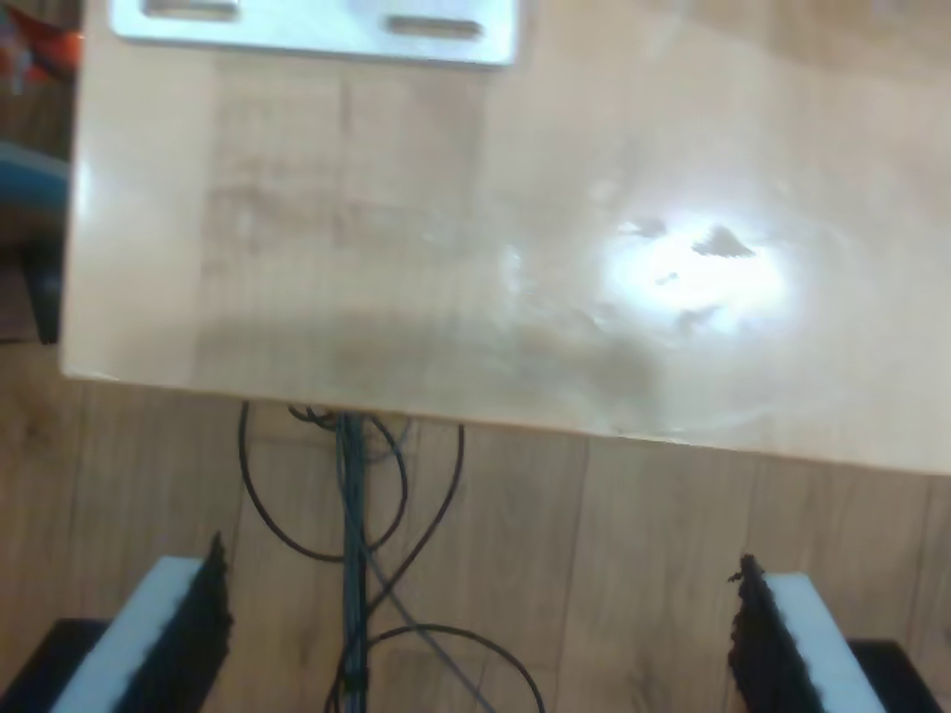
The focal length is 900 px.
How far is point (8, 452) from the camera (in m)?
1.125
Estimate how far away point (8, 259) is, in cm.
104.2
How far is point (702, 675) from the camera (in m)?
1.096
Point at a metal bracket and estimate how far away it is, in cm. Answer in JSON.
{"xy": [314, 31], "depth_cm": 29.4}
